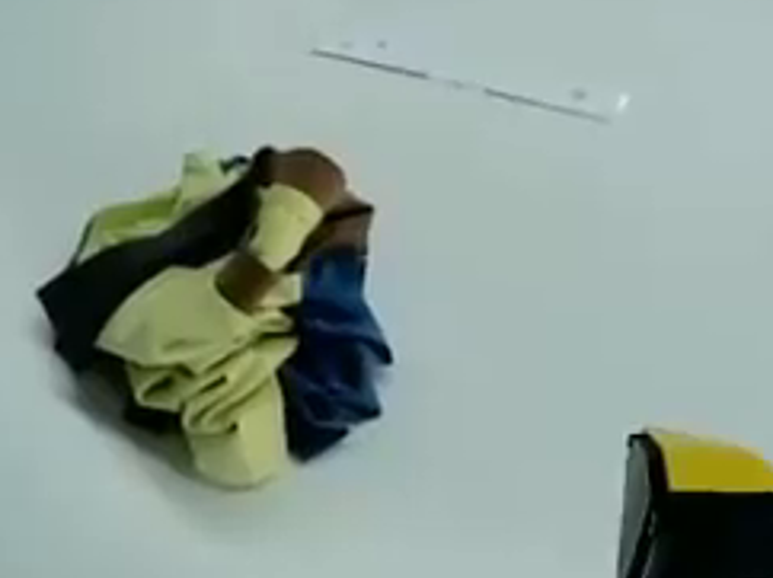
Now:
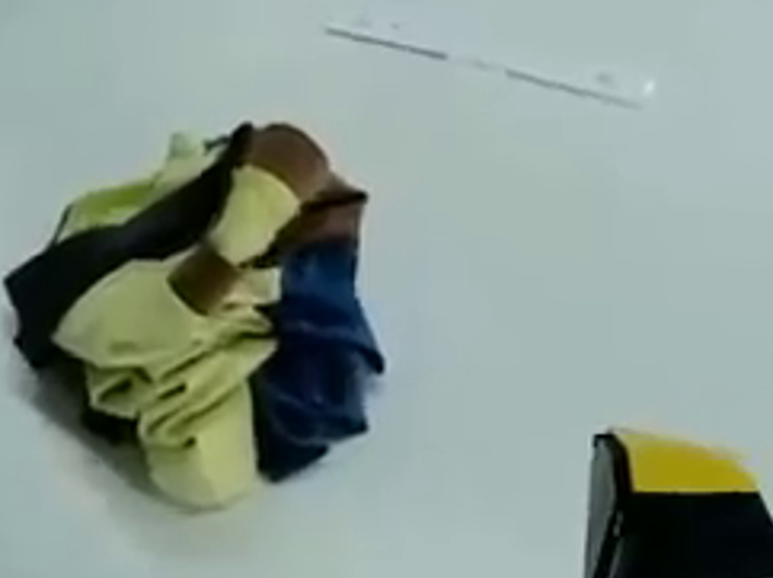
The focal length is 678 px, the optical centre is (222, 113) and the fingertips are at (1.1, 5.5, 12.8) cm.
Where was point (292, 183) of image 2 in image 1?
[316, 198]
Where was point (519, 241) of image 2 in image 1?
[508, 247]
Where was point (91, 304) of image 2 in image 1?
[134, 309]
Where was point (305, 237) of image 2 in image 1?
[320, 246]
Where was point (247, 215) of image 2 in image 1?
[280, 227]
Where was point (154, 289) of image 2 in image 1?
[200, 293]
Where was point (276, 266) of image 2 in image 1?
[299, 272]
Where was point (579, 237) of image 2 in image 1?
[564, 243]
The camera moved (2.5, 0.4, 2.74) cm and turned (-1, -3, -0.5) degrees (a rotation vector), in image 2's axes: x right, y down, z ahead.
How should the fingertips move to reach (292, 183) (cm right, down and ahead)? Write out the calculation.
In image 1: (316, 198)
Lens distortion: small
With the camera's turn undone = (316, 198) rotated by (1, 3, 0.5) degrees = (352, 188)
Disparity in x = 352 - 292 = 60 px
Pixels from centre = 352 - 222 = 130 px
Depth = (focal length * move right - pixels from centre * move ahead) / disparity = (678 * 2.5 - 130 * 2.74) / 60 = (1695 - 356.2) / 60 = 1338.8 / 60 = 22.3 cm
Right of the camera = (x - centre x) * depth / focal length = (292 - 222) * 22.3 / 678 = 2.3 cm
Down from the camera = (y - centre y) * depth / focal length = (183 - 113) * 22.3 / 678 = 2.3 cm
From the fingertips = (right, down, depth) - fingertips = (2.3, 2.3, 22.3) - (1.1, 5.5, 12.8) = (1.2, -3.2, 9.5) cm
Between the fingers? no
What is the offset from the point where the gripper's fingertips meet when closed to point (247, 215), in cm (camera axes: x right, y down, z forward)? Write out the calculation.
In image 1: (280, 227)
Lens distortion: small
With the camera's turn undone = (280, 227) rotated by (1, 3, 0.5) degrees = (315, 216)
Disparity in x = 315 - 247 = 68 px
Pixels from centre = 315 - 222 = 93 px
Depth = (focal length * move right - pixels from centre * move ahead) / disparity = (678 * 2.5 - 93 * 2.74) / 68 = (1695 - 254.82) / 68 = 1440.18 / 68 = 21.2 cm
Right of the camera = (x - centre x) * depth / focal length = (247 - 222) * 21.2 / 678 = 0.8 cm
Down from the camera = (y - centre y) * depth / focal length = (215 - 113) * 21.2 / 678 = 3.2 cm
From the fingertips = (right, down, depth) - fingertips = (0.8, 3.2, 21.2) - (1.1, 5.5, 12.8) = (-0.3, -2.3, 8.4) cm
Between the fingers? no
